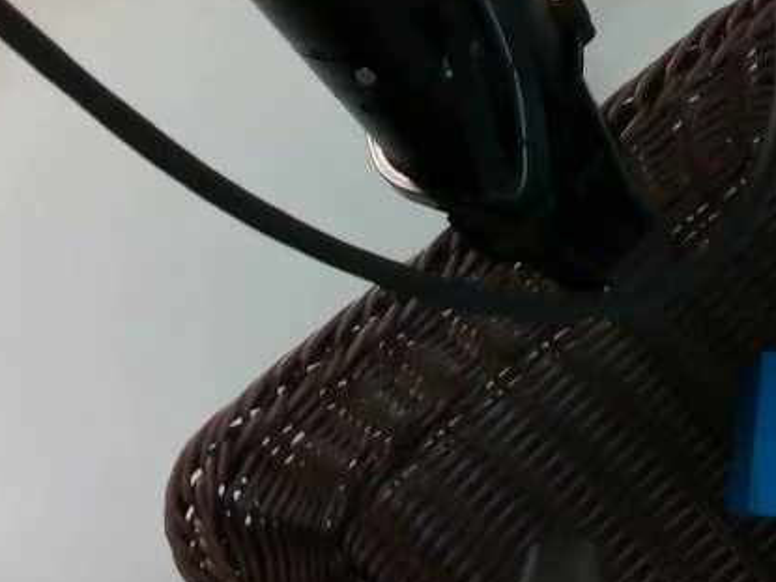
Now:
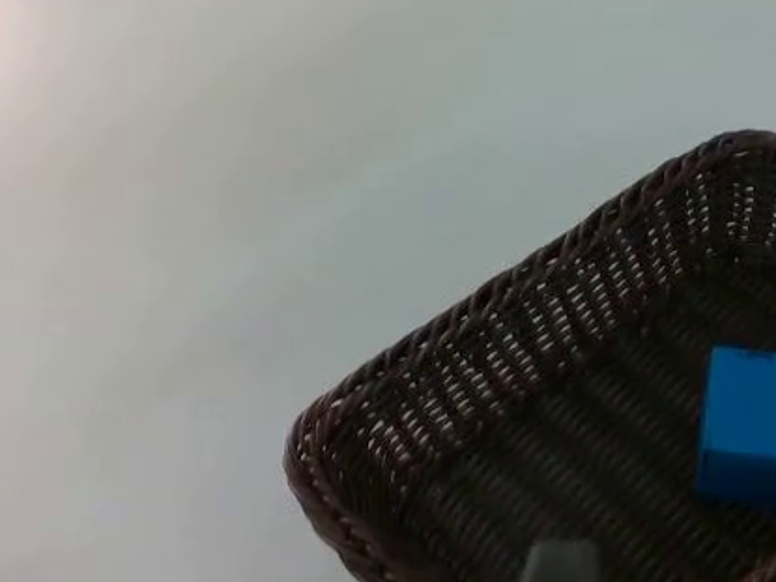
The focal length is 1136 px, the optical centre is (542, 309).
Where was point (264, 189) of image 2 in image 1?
[129, 12]
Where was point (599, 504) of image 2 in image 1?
[599, 518]
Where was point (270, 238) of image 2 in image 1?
[143, 93]
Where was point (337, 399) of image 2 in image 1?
[236, 419]
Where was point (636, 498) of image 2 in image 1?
[649, 510]
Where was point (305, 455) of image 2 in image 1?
[194, 516]
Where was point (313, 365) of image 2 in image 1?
[214, 298]
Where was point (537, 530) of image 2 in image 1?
[519, 556]
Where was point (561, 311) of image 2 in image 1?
hidden
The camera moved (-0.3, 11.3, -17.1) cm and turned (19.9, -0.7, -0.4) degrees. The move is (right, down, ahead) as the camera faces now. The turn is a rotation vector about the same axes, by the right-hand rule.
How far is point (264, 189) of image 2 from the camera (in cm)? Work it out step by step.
In image 1: (129, 12)
Lens distortion: small
Without the rotation = (129, 12) rotated by (-19.9, 0.7, 0.4) degrees = (157, 411)
Parallax in y = 411 - 189 = 222 px
Pixels from centre = 411 - 309 = 102 px
Depth = (focal length * move down - pixels from centre * move ahead) / parallax = (1136 * 11.3 - 102 * (-17.1)) / 222 = (12836.8 - (-1744.2)) / 222 = 14581 / 222 = 65.7 cm
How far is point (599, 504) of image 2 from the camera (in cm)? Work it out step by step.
In image 1: (599, 518)
Lens distortion: small
Without the rotation = (599, 518) rotated by (-19.9, 0.7, 0.4) degrees = (619, 974)
Parallax in y = 974 - 504 = 470 px
Pixels from centre = 974 - 309 = 665 px
Depth = (focal length * move down - pixels from centre * move ahead) / parallax = (1136 * 11.3 - 665 * (-17.1)) / 470 = (12836.8 - (-11371.5)) / 470 = 24208.3 / 470 = 51.5 cm
